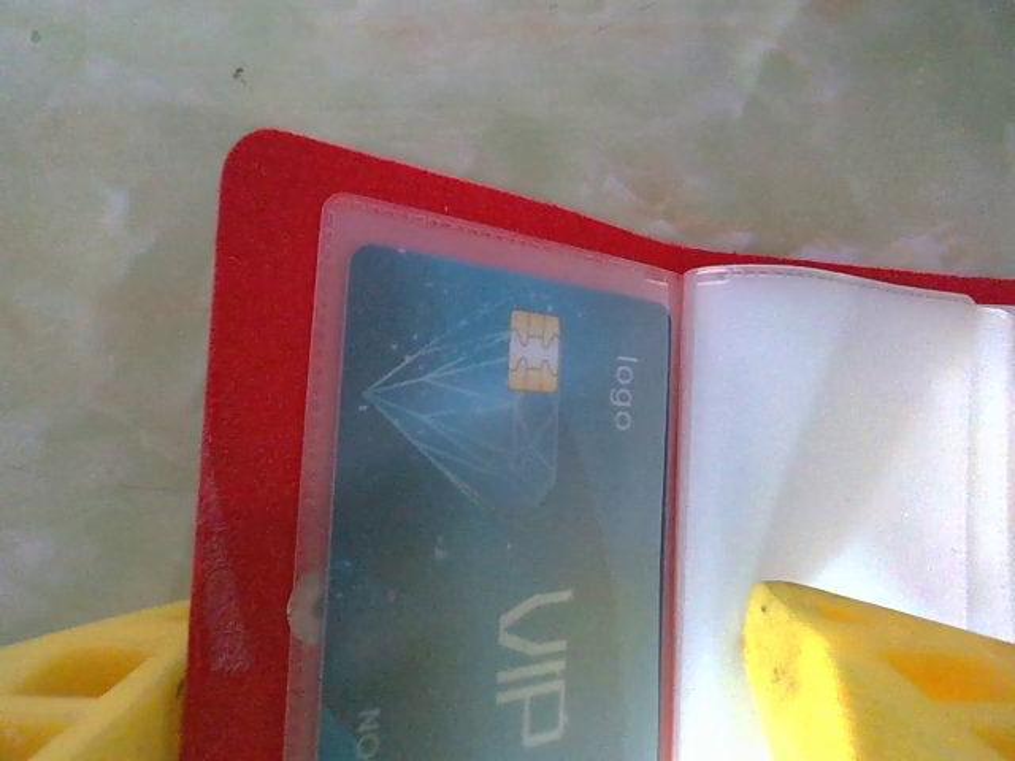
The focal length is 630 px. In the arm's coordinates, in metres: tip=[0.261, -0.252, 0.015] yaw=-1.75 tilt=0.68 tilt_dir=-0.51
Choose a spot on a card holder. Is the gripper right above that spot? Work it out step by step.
Card holder: at (847, 428)
Going straight down, the gripper lands at: (514, 574)
Error right in the image ~ 0.058 m
Error up in the image ~ 0.024 m
Image right, in the arm's axes = (cos(yaw), sin(yaw)) = (cos(-1.75), sin(-1.75)) = (-0.178, -0.984)
Image up, in the arm's axes = (-sin(yaw), cos(yaw)) = (0.984, -0.178)
Move = error right * image right + error up * image up = 0.058 * (-0.178, -0.984) + 0.024 * (0.984, -0.178) = (0.013, -0.061) m
Goal = tip + move = (0.261, -0.252) + (0.013, -0.061) = (0.274, -0.313) m
Distance to move = sqrt(0.013**2 + (-0.061)**2) = 0.062 m
Lined up (within 0.02 m)? 0.062 >= 0.02, so no
